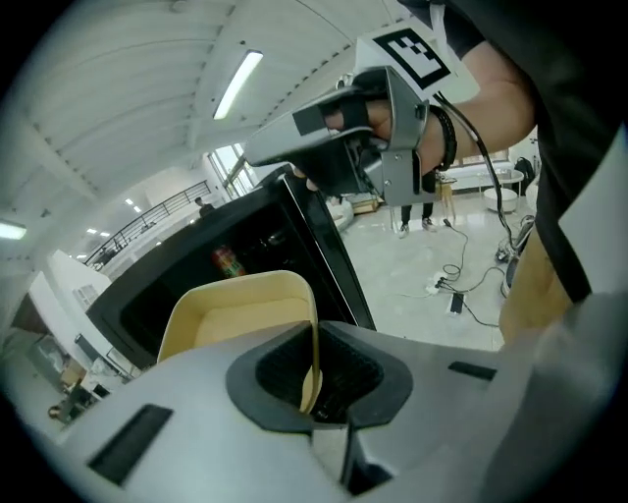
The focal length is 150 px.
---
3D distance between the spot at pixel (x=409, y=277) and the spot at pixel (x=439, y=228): 1.0 metres.
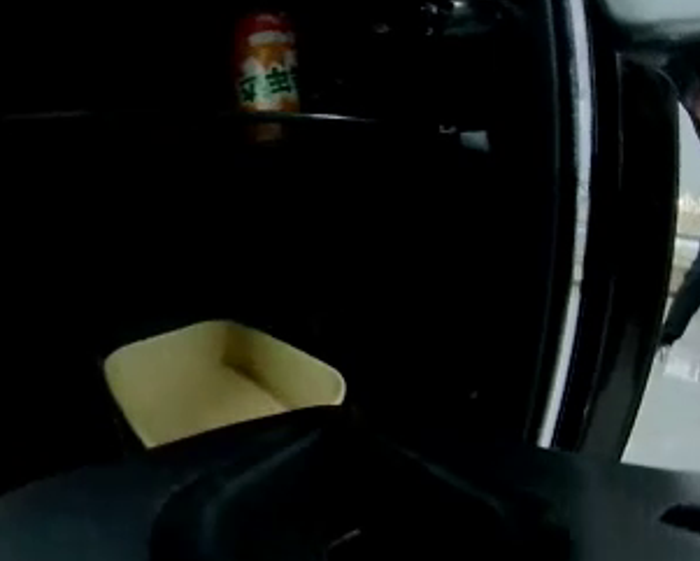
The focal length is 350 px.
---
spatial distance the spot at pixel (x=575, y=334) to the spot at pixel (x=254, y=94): 0.3 metres.
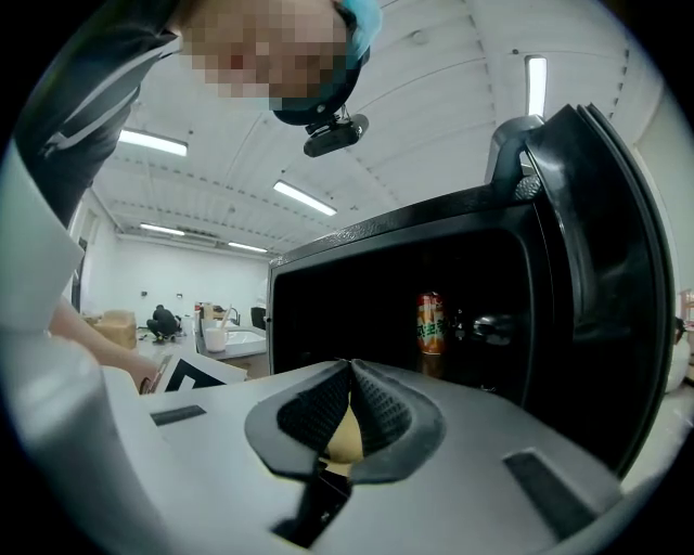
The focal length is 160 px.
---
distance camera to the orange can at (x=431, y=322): 0.3 metres.
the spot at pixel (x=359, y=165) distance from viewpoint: 2.4 metres.
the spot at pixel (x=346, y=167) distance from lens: 2.4 metres.
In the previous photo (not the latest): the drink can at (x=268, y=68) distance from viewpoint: 0.3 metres.
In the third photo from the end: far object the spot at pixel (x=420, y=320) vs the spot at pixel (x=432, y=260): The spot at pixel (x=432, y=260).
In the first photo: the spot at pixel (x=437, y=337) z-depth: 0.8 metres.
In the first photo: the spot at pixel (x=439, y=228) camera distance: 1.6 metres.
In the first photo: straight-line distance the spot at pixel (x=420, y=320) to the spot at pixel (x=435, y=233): 1.2 metres.
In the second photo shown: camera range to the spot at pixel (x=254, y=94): 0.3 metres.
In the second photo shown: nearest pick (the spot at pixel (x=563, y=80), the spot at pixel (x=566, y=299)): The spot at pixel (x=563, y=80).
